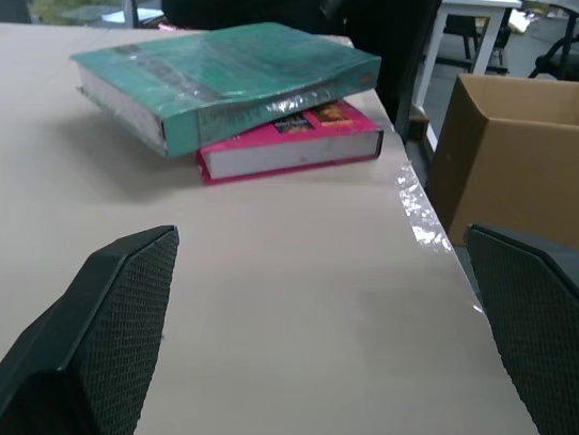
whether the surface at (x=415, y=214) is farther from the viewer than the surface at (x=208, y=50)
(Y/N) N
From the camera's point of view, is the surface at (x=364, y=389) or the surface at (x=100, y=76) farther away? The surface at (x=100, y=76)
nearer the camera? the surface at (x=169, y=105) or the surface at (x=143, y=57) The surface at (x=169, y=105)
